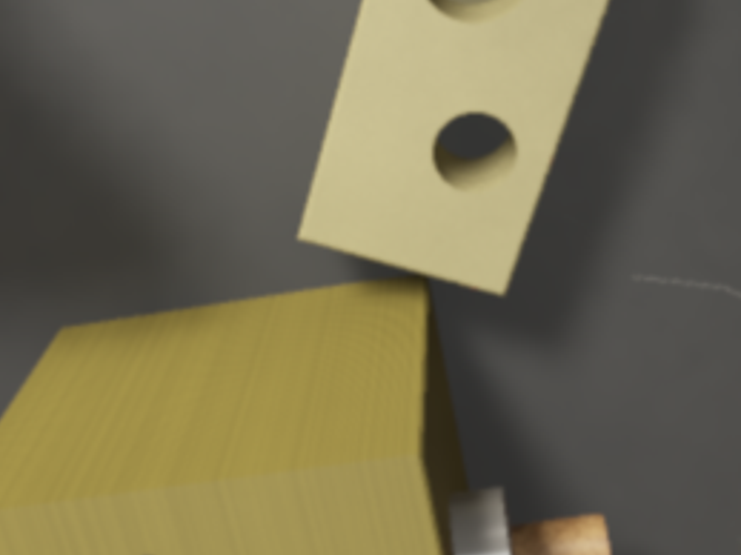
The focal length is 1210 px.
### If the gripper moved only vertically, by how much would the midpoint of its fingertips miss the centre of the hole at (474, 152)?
34 mm

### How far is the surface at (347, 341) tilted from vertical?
0°

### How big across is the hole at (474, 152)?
13 mm

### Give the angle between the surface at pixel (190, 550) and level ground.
0°

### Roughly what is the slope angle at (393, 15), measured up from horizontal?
0°

